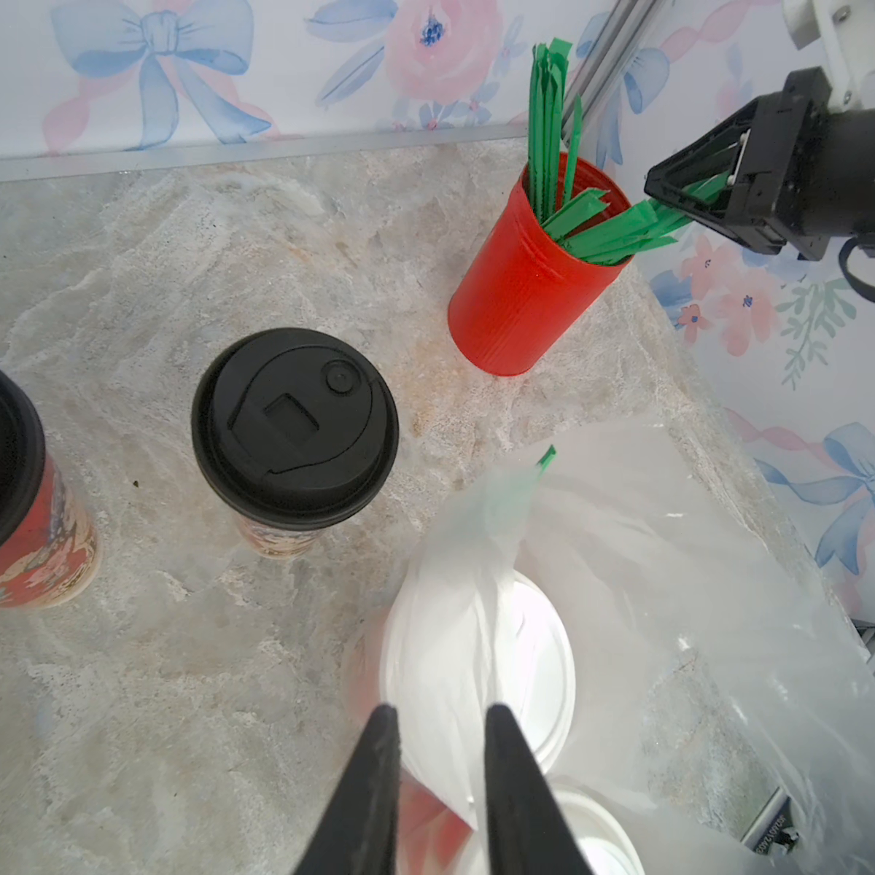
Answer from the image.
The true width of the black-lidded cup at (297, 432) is 8 centimeters.
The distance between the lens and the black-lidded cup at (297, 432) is 20 centimeters.
